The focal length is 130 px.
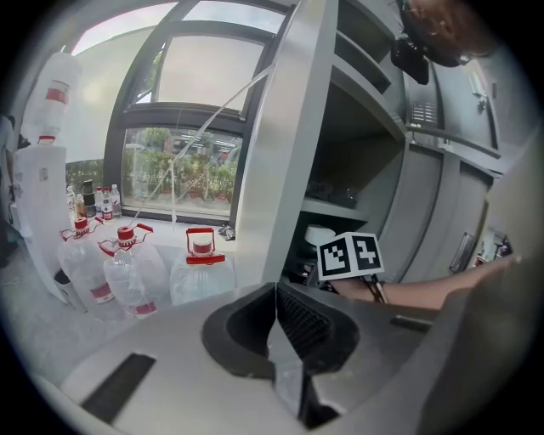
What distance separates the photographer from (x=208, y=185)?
0.752m

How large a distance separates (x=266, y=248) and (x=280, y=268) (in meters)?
0.039

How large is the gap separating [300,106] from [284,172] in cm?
8.1

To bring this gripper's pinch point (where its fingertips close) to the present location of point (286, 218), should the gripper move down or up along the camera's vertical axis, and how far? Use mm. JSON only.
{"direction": "up", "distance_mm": 54}

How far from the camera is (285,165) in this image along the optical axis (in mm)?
142

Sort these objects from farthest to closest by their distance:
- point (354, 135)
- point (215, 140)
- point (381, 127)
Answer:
1. point (215, 140)
2. point (354, 135)
3. point (381, 127)

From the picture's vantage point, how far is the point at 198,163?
680 millimetres

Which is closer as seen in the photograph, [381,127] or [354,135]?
[381,127]

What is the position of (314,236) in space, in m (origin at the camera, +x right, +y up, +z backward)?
(0.087, -0.038, -0.266)

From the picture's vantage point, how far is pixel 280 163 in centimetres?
16.0

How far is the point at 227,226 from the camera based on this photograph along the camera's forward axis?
774 millimetres

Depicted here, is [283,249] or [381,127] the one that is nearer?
[283,249]

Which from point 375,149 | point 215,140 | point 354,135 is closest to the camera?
point 375,149

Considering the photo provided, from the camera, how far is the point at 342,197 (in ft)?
1.066

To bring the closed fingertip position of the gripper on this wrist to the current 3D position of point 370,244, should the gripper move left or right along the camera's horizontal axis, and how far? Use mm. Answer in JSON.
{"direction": "right", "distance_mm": 139}

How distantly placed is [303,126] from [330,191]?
0.313m

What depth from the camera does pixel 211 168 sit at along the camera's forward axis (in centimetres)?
71.8

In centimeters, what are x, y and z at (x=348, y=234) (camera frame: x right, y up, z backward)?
(10.6, -2.3, -16.7)

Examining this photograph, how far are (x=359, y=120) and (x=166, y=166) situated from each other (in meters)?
0.967

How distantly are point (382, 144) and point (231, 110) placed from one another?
2.530 ft

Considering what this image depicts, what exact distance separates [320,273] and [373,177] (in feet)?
1.011

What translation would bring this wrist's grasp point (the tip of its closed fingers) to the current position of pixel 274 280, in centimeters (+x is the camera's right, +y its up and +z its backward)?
(-0.7, -3.9, -7.1)

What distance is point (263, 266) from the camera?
168 millimetres

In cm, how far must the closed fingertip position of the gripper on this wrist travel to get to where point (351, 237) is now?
11.9

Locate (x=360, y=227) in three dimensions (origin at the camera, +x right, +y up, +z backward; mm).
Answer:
(249, -24, -329)

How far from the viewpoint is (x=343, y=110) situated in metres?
0.208

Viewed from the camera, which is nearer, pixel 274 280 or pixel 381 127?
pixel 274 280
